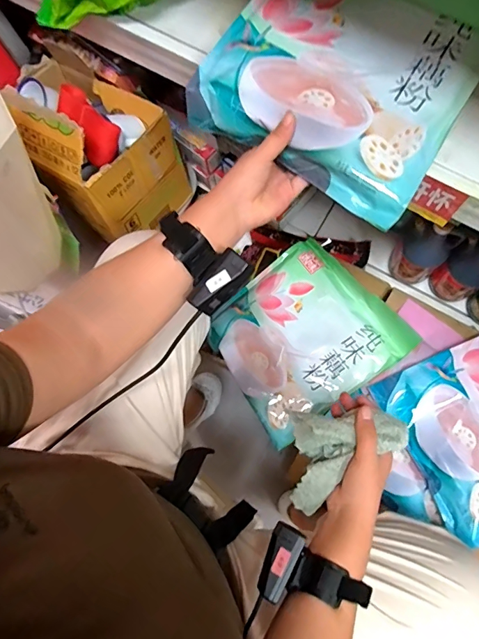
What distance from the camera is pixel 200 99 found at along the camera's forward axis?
489 mm

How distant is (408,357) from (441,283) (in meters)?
0.162

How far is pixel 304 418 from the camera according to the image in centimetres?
47.1

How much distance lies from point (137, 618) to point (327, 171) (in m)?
0.426

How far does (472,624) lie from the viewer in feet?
1.507

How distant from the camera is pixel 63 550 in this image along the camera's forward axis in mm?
247

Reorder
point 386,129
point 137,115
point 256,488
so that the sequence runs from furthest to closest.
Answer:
point 256,488, point 137,115, point 386,129

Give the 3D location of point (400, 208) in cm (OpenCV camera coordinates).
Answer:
(17.2, -11.8, 43.3)

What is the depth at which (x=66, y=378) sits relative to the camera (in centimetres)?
36.7

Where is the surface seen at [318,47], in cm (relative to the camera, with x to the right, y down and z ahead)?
(9.2, -31.2, 47.8)

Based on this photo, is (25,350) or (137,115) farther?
(137,115)

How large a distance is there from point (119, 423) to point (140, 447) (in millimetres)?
44

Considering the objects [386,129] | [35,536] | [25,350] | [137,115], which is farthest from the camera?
[137,115]

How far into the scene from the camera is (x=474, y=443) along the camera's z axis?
0.633 meters

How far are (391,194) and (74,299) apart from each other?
32.7 centimetres

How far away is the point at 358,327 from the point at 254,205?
1.156 feet

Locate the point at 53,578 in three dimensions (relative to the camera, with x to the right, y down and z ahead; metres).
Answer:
(-0.099, 0.139, 0.231)

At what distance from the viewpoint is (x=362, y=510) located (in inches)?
17.19

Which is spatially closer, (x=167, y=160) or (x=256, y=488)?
(x=167, y=160)

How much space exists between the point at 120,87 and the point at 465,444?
819 mm

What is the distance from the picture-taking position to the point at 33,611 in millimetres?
211

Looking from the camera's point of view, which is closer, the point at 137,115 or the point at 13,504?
the point at 13,504

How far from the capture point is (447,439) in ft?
2.171
